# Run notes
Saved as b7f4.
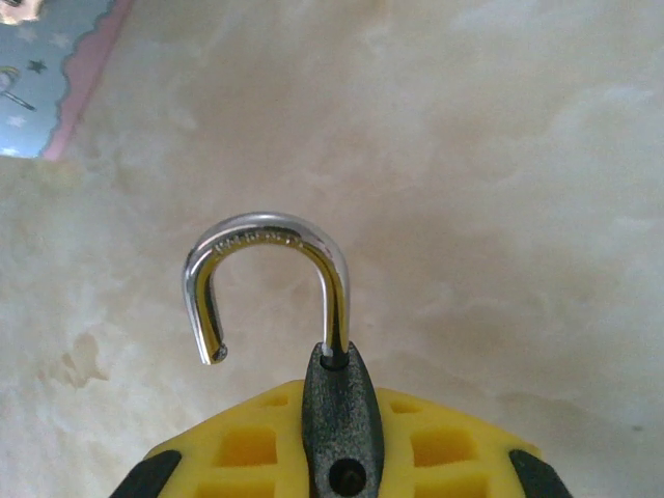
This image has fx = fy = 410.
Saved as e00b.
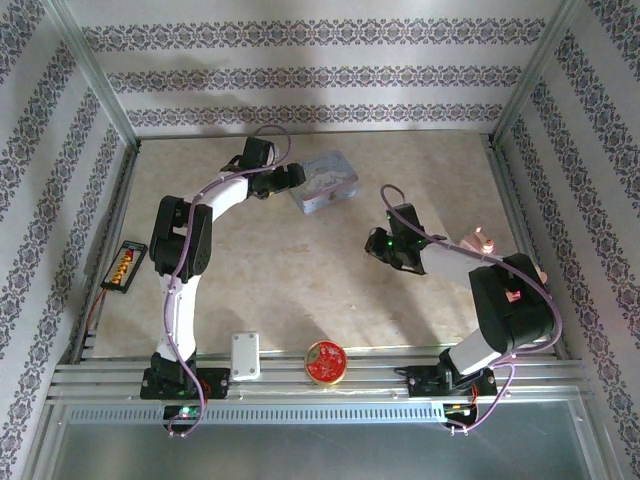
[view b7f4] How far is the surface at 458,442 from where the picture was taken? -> 7.0 cm
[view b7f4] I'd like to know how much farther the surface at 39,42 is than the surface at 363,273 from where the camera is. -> 4.4 cm
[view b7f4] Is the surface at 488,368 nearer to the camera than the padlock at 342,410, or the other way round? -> The padlock at 342,410
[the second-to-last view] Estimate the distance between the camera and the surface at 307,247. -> 7.2 cm
